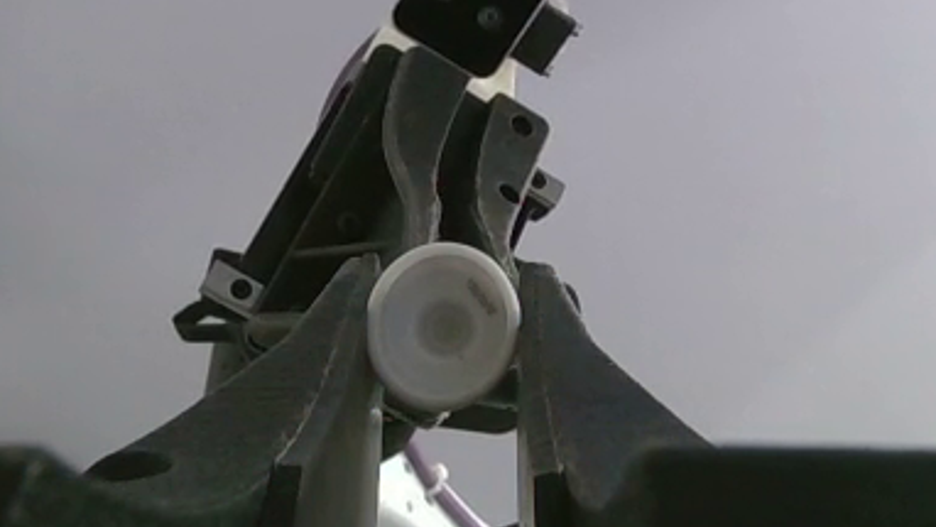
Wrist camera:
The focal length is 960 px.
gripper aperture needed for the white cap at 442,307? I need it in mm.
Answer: 19 millimeters.
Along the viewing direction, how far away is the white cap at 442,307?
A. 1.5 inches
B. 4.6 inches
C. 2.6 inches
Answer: B. 4.6 inches
